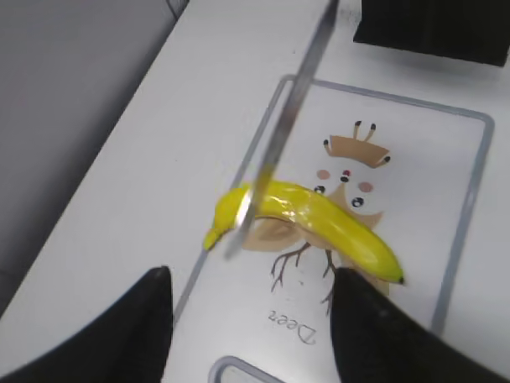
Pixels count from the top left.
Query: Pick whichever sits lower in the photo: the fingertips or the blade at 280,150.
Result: The fingertips.
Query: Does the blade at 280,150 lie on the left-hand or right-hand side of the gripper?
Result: Right.
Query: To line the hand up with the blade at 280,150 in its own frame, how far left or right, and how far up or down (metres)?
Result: Right: 0.033 m, down: 0.036 m.
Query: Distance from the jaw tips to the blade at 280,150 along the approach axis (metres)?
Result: 0.302 m.
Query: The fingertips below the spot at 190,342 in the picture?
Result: No.
